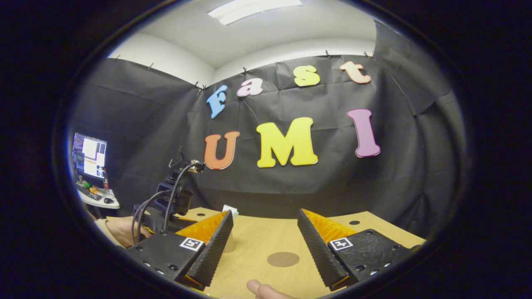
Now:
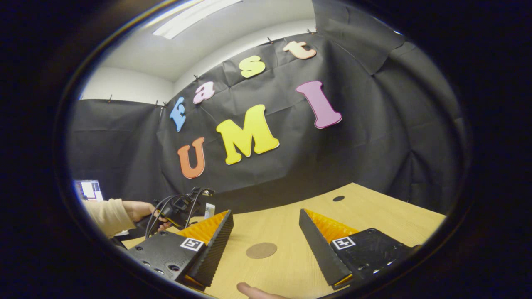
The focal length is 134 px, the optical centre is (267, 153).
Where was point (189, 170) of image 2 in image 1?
[214, 160]
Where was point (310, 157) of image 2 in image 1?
[342, 180]
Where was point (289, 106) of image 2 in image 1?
[336, 128]
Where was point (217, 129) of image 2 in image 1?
[258, 129]
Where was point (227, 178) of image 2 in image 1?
[254, 180]
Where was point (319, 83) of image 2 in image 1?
[369, 112]
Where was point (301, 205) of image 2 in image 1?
hidden
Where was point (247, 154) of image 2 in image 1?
[283, 162]
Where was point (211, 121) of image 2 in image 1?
[252, 118]
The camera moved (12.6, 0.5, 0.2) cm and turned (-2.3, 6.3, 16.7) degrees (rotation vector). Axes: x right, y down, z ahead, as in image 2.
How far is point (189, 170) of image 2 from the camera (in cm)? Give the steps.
Match in image 1: (214, 160)
Lens distortion: too large to triangulate
Estimated depth ≈ 91.1 cm
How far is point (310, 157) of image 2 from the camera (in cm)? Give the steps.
Match in image 1: (342, 180)
Lens distortion: too large to triangulate
Estimated depth ≈ 62.7 cm
